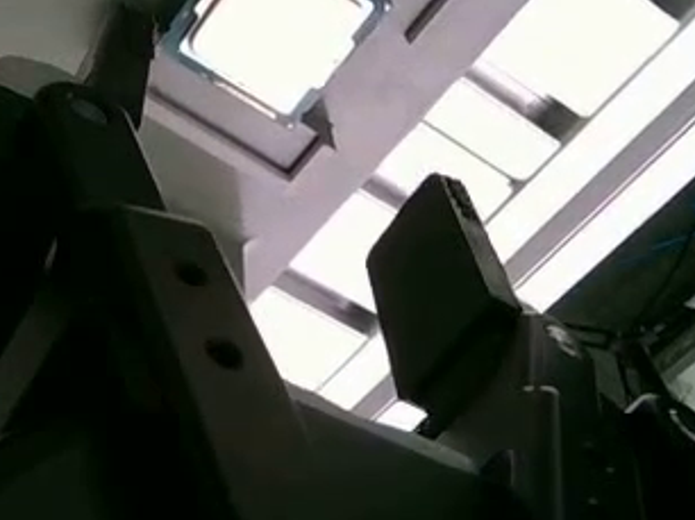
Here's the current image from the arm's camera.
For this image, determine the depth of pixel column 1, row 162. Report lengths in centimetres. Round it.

10 cm.

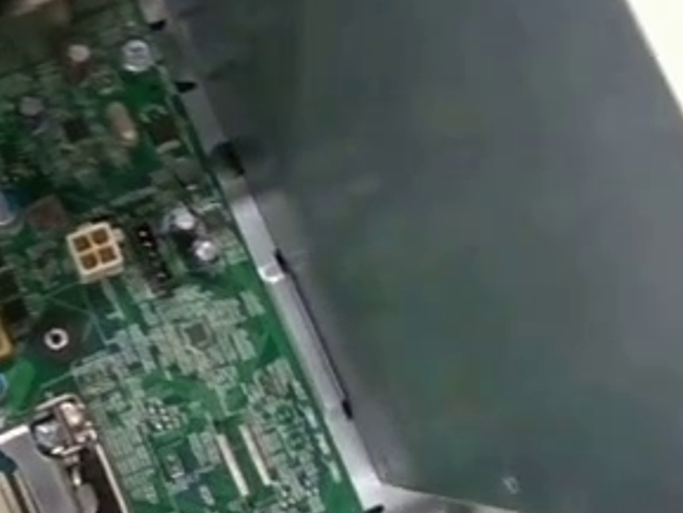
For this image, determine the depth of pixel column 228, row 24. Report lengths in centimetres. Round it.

20 cm.

